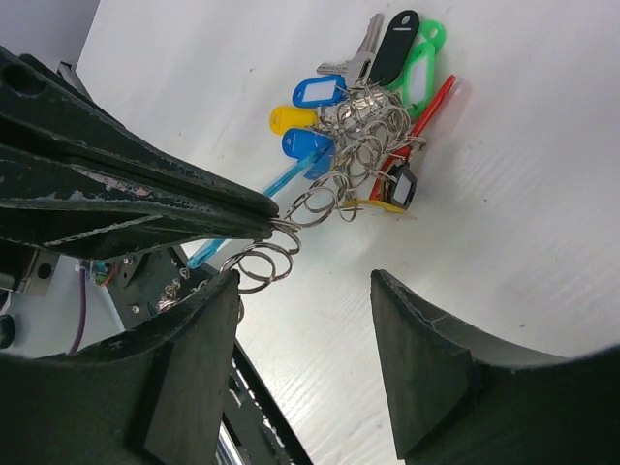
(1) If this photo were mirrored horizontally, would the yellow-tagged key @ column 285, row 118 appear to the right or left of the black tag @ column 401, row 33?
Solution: Right.
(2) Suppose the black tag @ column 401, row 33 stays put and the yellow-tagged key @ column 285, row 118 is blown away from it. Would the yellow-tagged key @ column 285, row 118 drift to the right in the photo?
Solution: No.
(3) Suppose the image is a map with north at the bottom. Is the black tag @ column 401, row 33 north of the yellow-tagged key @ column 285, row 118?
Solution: No.
